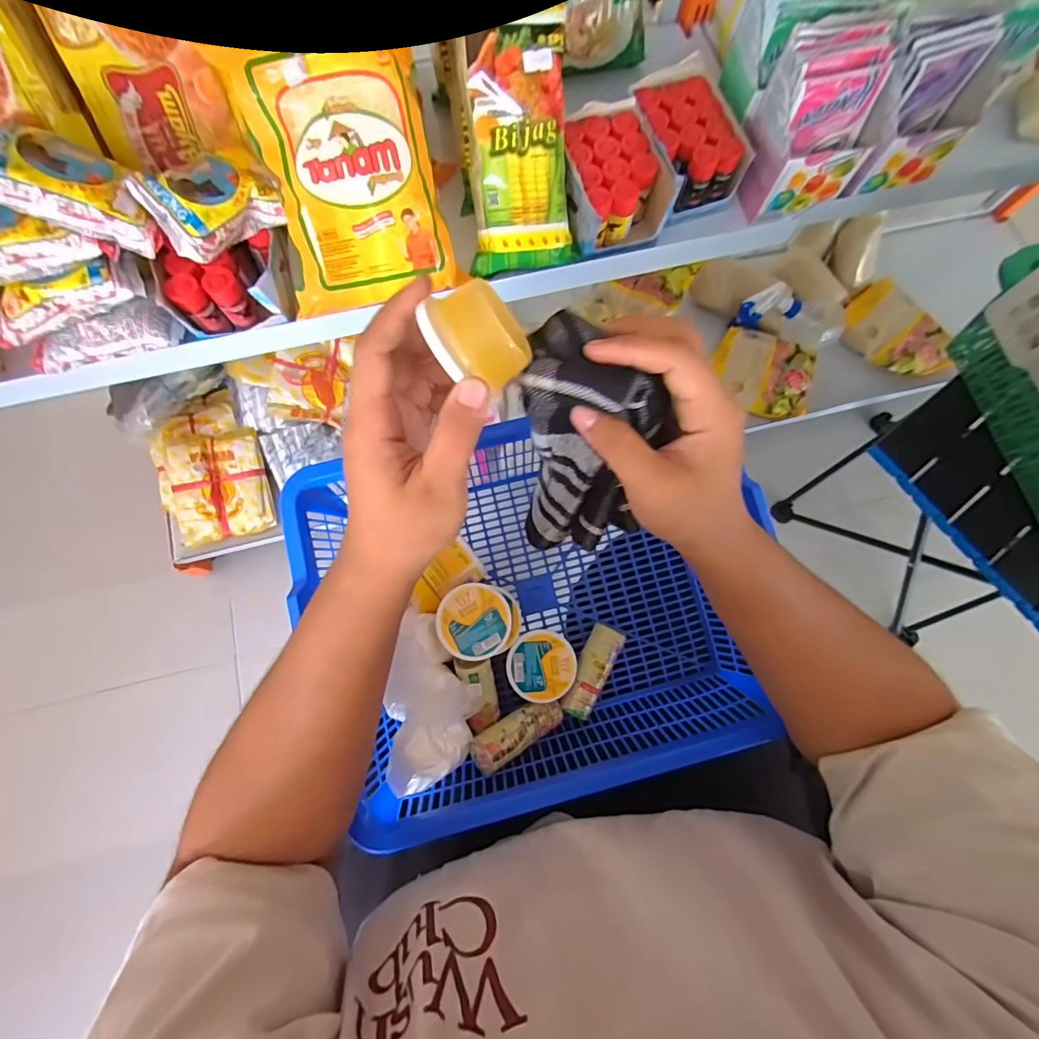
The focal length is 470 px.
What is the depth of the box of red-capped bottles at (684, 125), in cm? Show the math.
Edges: (672, 66), (719, 206)
Physical span ≈ 13.6 cm
Span in pixels = sqrt((719 - 672)^2 + (206 - 66)^2) = 148 px
Distance from the camera = focal length * physical span / span in pixels = 470 * 13.6 / 148 = 43.2 cm
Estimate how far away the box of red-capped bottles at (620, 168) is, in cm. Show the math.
Edges: (620, 101), (620, 250)
Physical span ≈ 13.5 cm
Span in pixels = 250 - 101 = 149 px
Distance from the camera = focal length * physical span / span in pixels = 470 * 13.5 / 149 = 42.6 cm
